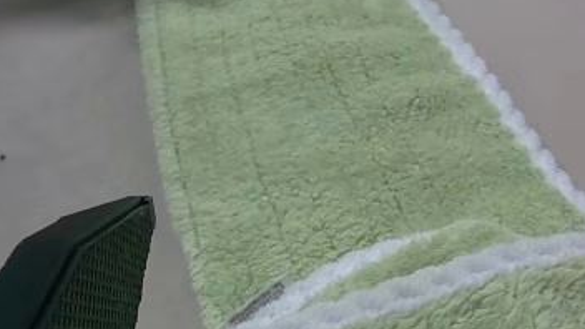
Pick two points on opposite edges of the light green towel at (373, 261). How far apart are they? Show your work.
Physical size: about 11.4 cm
Edge pixels: (206, 326), (572, 184)
Apparent size = sqrt((572 - 206)^2 + (326 - 184)^2) = 393 px
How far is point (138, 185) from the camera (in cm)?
21.9
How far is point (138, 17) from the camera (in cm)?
27.5
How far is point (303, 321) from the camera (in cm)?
14.6
